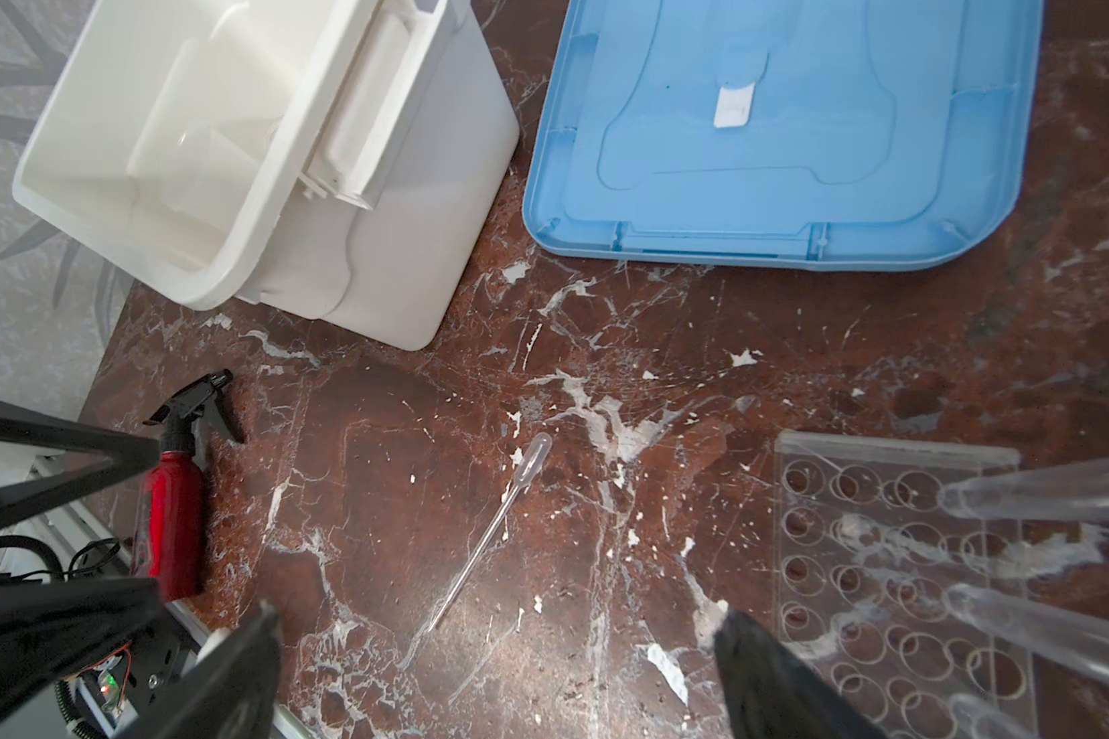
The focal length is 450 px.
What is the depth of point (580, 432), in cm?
28.1
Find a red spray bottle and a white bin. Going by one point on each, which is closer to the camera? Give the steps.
Red spray bottle: at (168, 526), depth ≈ 38.6 cm
White bin: at (248, 86), depth ≈ 43.6 cm
Compare the depths: 38.6 < 43.6
Closer: red spray bottle
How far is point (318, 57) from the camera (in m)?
0.190
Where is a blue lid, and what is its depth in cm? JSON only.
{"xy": [784, 116], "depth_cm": 26.2}
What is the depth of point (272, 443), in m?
0.403
